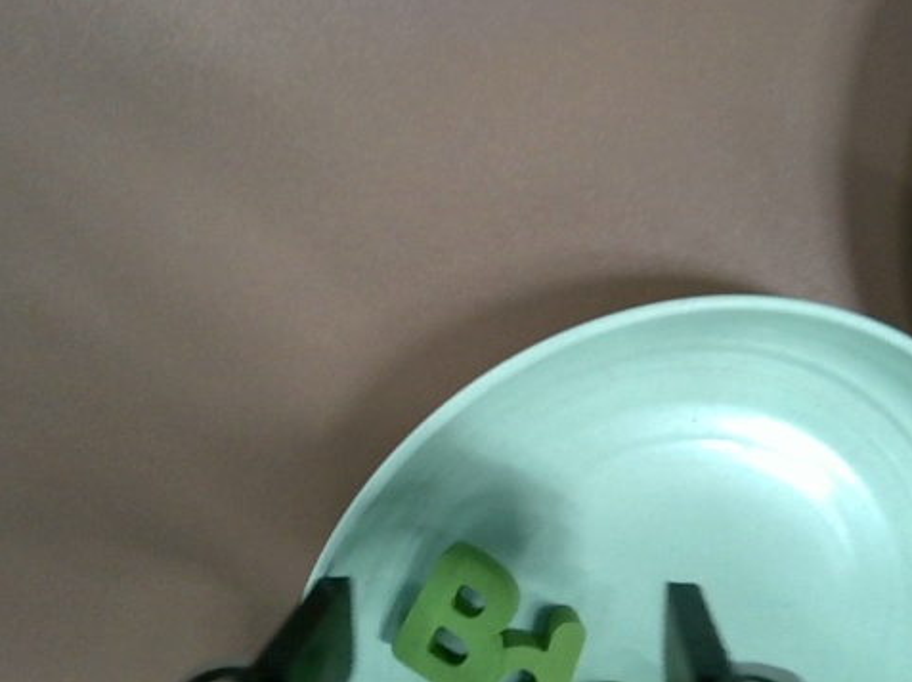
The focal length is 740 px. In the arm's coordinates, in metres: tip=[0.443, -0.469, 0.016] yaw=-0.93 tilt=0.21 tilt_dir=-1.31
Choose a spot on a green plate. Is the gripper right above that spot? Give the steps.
Green plate: at (775, 451)
Going straight down, the gripper lands at: (504, 619)
Error right in the picture: about 0.073 m
Error up in the picture: about 0.031 m
Picture right, in the arm's axes = (cos(yaw), sin(yaw)) = (cos(-0.93), sin(-0.93)) = (0.598, -0.802)
Picture up, in the arm's axes = (-sin(yaw), cos(yaw)) = (0.802, 0.598)
Move = error right * picture right + error up * picture up = 0.073 * (0.598, -0.802) + 0.031 * (0.802, 0.598) = (0.069, -0.040) m
Target = tip + move = (0.443, -0.469) + (0.069, -0.040) = (0.512, -0.509) m
Length of the move = sqrt(0.069^2 + (-0.040)^2) = 0.080 m
Lined up (within 0.02 m)? 0.080 >= 0.02, so no
